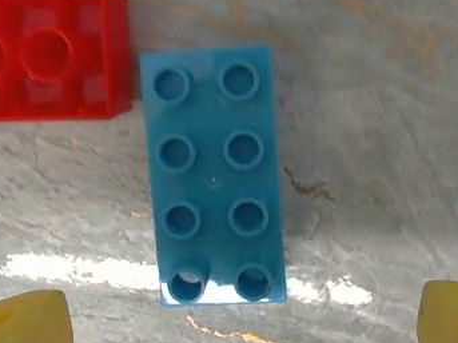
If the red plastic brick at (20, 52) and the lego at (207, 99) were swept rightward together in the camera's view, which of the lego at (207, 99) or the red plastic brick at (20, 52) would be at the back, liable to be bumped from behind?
the red plastic brick

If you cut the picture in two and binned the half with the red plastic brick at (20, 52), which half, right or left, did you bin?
left

